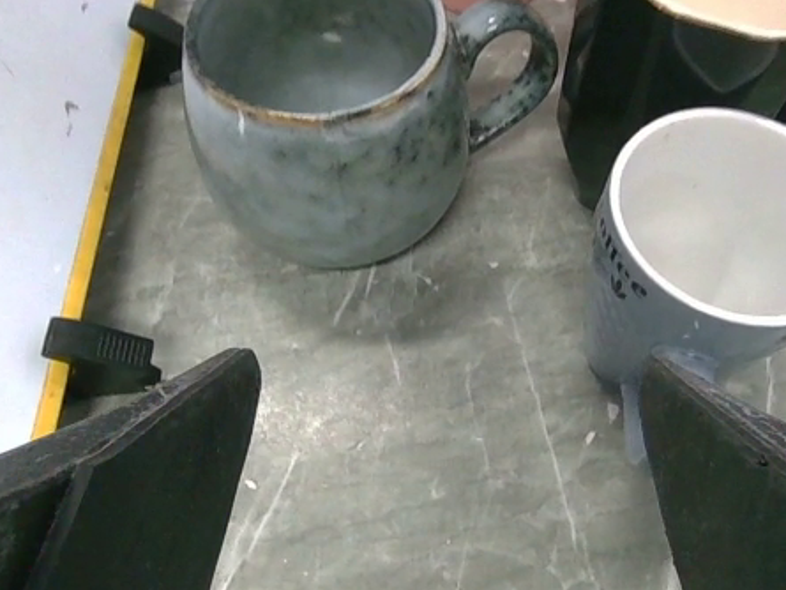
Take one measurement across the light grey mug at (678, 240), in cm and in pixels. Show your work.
Actual size ≈ 6.4 cm
Edge pixels: (617, 161), (767, 355)
Size in the image = √((767 - 617)² + (355 - 161)²) = 245 px
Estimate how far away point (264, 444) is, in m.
0.23
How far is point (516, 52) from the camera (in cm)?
33.0
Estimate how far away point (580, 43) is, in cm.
22.6
